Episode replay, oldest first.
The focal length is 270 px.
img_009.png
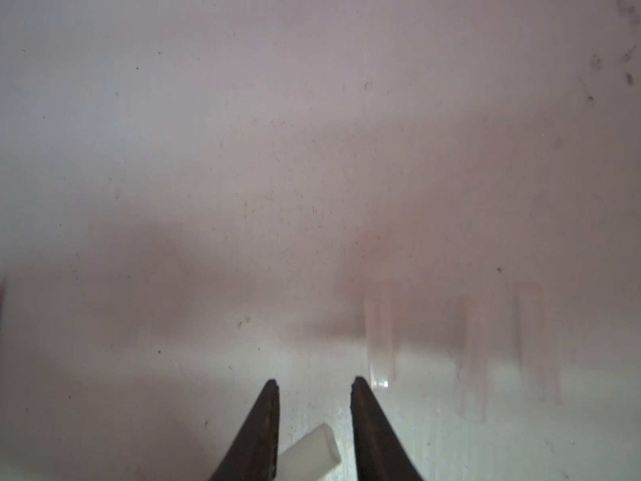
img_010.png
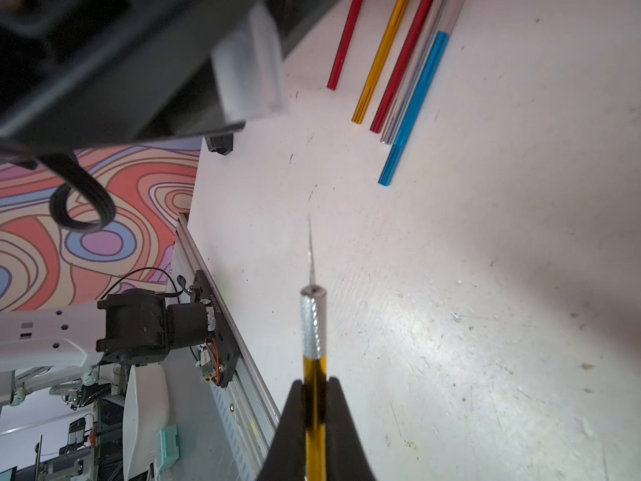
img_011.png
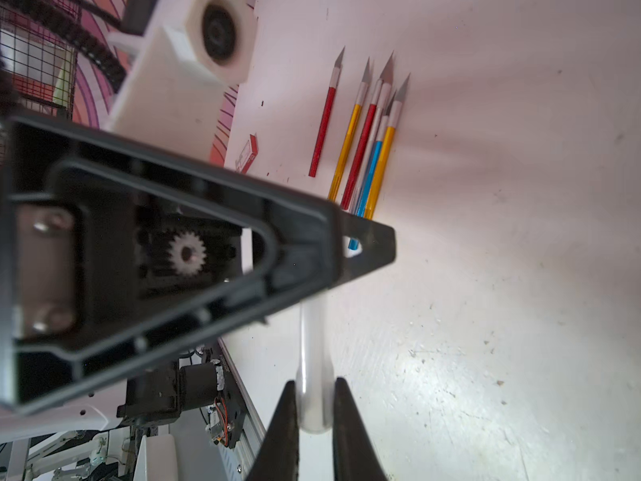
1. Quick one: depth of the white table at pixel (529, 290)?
Around 15.2cm
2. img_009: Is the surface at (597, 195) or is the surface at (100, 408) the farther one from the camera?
The surface at (100, 408)
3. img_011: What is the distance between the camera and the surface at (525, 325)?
Around 15.2cm
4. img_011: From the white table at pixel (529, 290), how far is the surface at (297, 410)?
Around 14.6cm
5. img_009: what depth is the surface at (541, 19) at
Around 13.1cm
